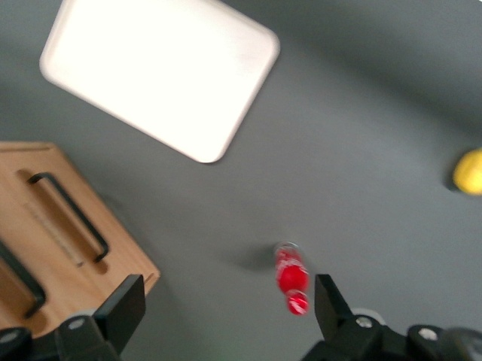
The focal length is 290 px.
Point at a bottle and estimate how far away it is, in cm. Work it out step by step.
Pixel: (291, 274)
Edge pixels: (276, 279), (309, 278)
Span in the image = √((309 − 276)² + (279 − 278)²) = 33 px
Physical span ≈ 5.2 cm
Distance from the camera = focal length × physical span / span in the image = 290 × 5.2 / 33 = 45.7 cm
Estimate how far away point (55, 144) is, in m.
0.573
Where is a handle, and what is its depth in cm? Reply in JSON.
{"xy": [44, 174], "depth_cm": 46.2}
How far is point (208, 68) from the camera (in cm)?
54.1
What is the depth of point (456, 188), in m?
0.555
